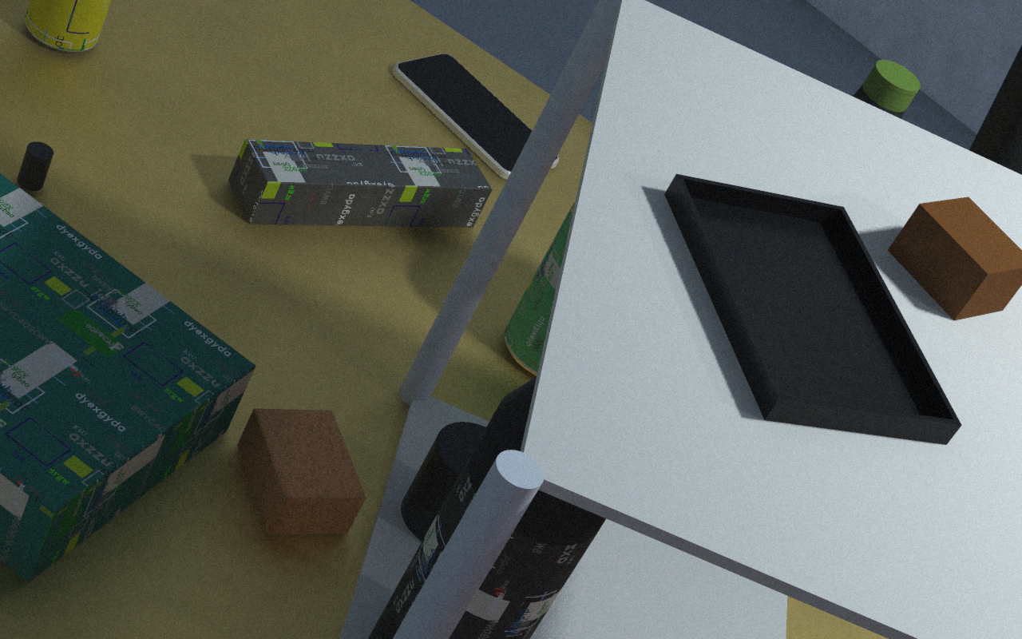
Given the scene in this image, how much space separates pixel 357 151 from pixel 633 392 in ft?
1.985

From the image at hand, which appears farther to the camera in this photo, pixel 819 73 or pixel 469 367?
pixel 819 73

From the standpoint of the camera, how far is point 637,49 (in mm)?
1006

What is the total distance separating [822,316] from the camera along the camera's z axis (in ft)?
2.887

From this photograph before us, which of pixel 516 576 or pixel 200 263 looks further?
pixel 200 263

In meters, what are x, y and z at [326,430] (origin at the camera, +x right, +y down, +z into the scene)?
(-0.109, 0.065, 1.131)

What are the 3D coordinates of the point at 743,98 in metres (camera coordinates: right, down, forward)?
(0.123, -0.117, 1.014)

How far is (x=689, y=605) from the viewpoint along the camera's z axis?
1188 mm

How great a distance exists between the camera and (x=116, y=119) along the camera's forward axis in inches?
52.32

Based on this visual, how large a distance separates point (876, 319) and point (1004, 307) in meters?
0.096

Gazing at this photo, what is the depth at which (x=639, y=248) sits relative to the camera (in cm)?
86.6

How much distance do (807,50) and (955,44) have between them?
1.025 ft

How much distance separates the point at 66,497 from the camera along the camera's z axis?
979mm

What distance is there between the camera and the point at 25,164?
1226 mm

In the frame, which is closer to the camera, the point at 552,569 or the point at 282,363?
the point at 552,569

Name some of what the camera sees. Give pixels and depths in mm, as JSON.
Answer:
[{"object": "block", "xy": [960, 257], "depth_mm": 924}, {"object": "tray", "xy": [809, 313], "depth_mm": 877}]

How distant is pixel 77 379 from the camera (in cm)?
104.4

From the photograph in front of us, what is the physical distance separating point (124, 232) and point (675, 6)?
2819 mm
